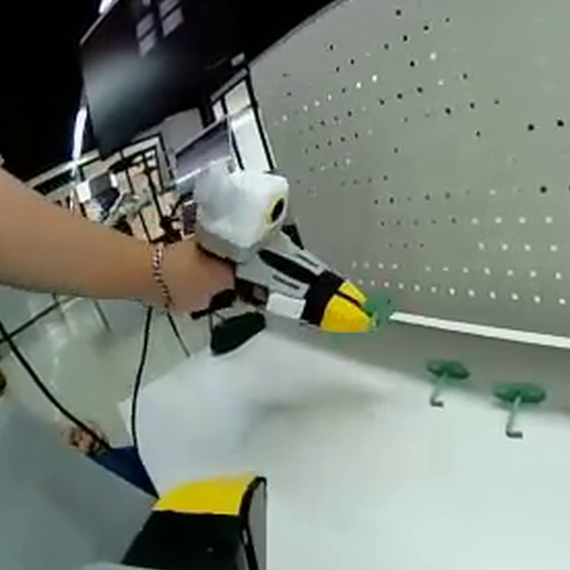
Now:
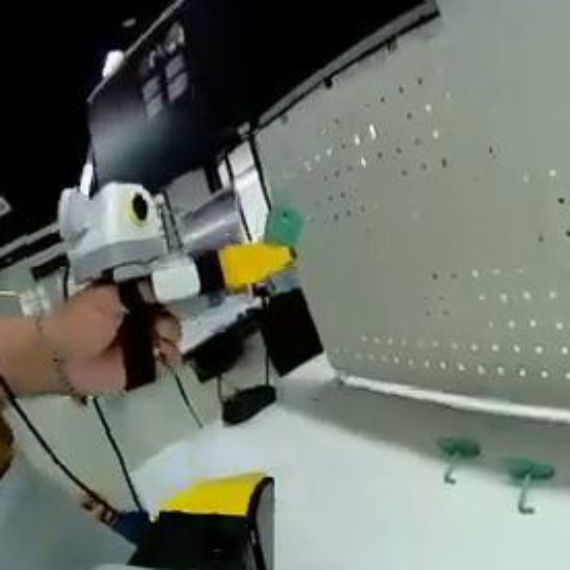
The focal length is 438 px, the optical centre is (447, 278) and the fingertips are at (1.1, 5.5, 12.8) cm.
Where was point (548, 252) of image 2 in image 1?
[545, 179]
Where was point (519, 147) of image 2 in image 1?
[521, 85]
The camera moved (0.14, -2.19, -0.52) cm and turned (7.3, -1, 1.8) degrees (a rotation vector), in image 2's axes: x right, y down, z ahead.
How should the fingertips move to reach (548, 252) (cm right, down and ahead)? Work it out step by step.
In image 1: (545, 179)
Lens distortion: too large to triangulate
Depth ≈ 35.6 cm
Right of the camera = (x − centre x) × depth / focal length = (548 − 447) × 35.6 / 438 = 8.2 cm
Down from the camera = (y − centre y) × depth / focal length = (252 − 278) × 35.6 / 438 = -2.1 cm
Offset = (right, down, depth) − fingertips = (8.2, -2.1, 35.6) − (1.1, 5.5, 12.8) = (7.1, -7.6, 22.8) cm
Would the fingertips close on that exact spot? no
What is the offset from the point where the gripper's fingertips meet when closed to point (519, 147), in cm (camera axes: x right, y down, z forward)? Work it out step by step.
In image 1: (521, 85)
Lens distortion: too large to triangulate
Depth ≈ 33.7 cm
Right of the camera ≈ 5.7 cm
Down from the camera ≈ -10.5 cm
Offset = (right, down, depth) − fingertips = (5.7, -10.5, 33.7) − (1.1, 5.5, 12.8) = (4.6, -16.0, 20.9) cm
Would the fingertips close on that exact spot? no
